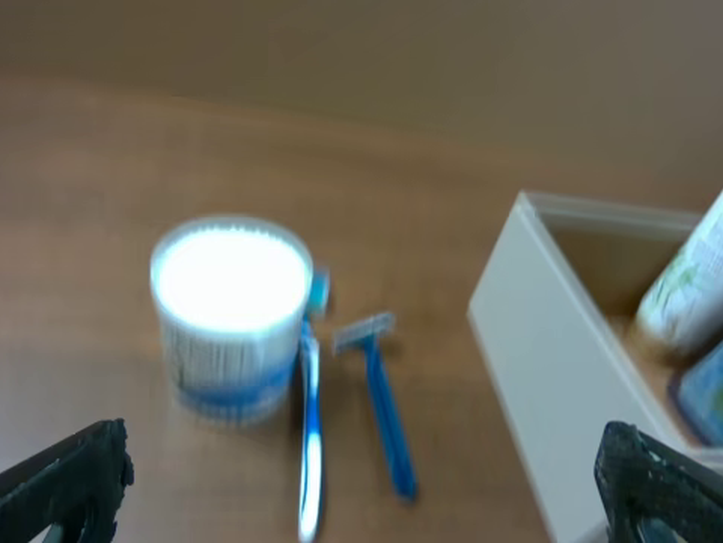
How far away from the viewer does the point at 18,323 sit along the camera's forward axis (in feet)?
0.957

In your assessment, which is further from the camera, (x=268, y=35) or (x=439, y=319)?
(x=268, y=35)

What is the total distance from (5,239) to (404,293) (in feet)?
0.948

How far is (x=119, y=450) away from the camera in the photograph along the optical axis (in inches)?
3.68

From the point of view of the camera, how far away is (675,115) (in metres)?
0.627

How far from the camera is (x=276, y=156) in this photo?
506mm

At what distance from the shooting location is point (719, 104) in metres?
0.619

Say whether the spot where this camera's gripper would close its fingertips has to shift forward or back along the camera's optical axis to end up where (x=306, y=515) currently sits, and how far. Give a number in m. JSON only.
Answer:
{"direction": "forward", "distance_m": 0.136}

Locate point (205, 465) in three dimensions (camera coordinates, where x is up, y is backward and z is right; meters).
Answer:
(-0.099, -0.249, -0.079)

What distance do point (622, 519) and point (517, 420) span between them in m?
0.216

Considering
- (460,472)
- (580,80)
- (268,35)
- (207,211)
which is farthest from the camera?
(580,80)

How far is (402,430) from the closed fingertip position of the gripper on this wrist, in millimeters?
200

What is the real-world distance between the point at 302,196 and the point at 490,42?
0.296 m

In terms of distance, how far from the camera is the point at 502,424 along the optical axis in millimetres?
301

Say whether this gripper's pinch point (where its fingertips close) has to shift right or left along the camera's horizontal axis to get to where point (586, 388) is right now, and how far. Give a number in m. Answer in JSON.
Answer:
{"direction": "right", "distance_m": 0.106}

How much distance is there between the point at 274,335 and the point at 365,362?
0.098 meters

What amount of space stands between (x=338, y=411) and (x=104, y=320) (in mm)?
157

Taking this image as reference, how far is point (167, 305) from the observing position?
0.220 metres

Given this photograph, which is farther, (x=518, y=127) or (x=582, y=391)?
(x=518, y=127)

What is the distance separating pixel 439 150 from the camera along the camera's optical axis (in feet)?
1.956

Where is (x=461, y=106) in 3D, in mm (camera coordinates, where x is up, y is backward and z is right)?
(204, -603, 124)

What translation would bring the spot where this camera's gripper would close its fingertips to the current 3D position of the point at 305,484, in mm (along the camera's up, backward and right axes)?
(-71, -145, -28)

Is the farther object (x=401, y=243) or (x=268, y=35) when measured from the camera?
(x=268, y=35)

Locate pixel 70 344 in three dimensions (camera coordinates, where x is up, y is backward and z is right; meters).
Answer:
(-0.043, -0.288, -0.172)

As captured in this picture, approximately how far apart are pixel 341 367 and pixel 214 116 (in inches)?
14.39

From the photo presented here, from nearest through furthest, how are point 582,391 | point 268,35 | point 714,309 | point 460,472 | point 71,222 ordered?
1. point 582,391
2. point 460,472
3. point 714,309
4. point 71,222
5. point 268,35

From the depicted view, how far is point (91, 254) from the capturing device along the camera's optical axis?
1.140 ft
